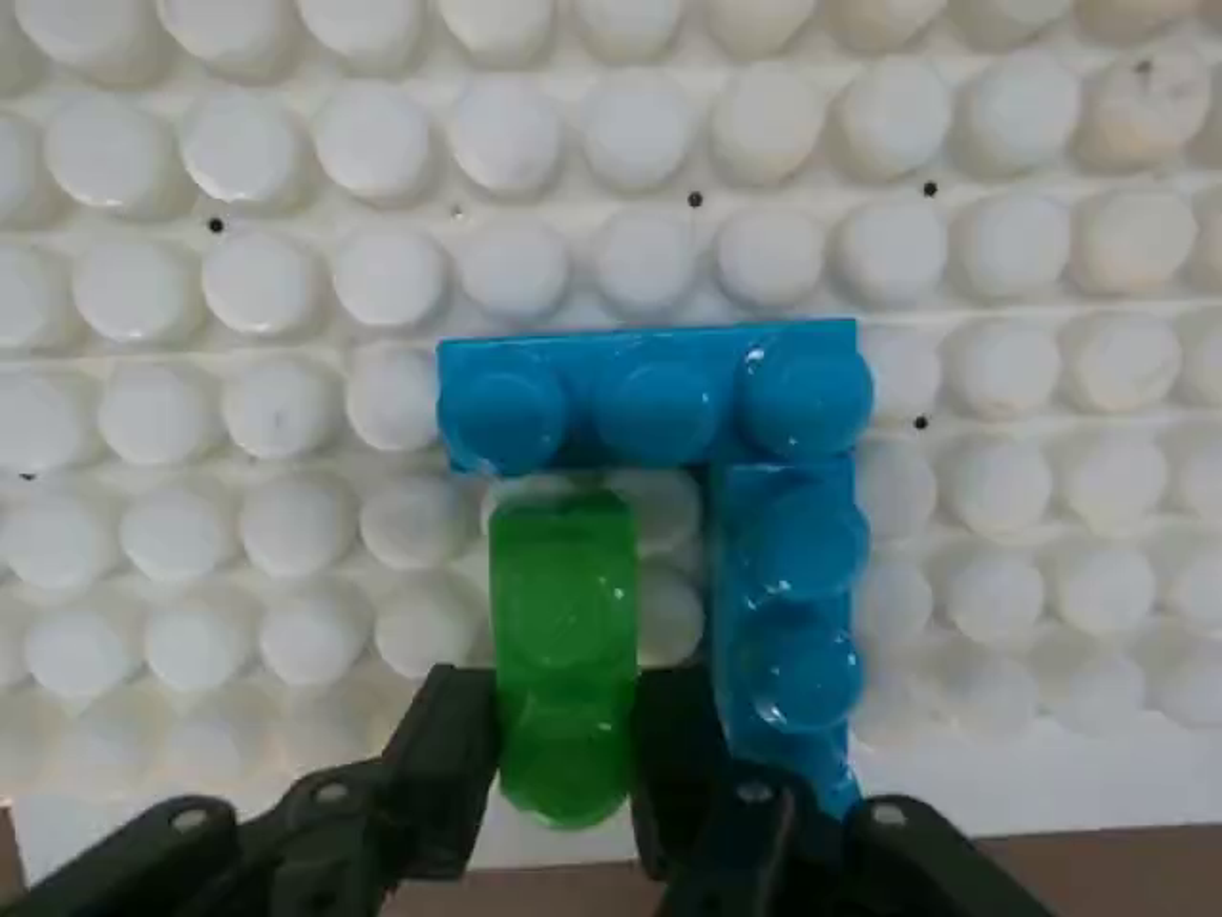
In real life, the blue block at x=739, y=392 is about 0.088 m long.
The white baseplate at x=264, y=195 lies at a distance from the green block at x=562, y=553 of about 0.119 m.
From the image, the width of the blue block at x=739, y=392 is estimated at 0.030 m.
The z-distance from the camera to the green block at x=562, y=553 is 0.132 m.
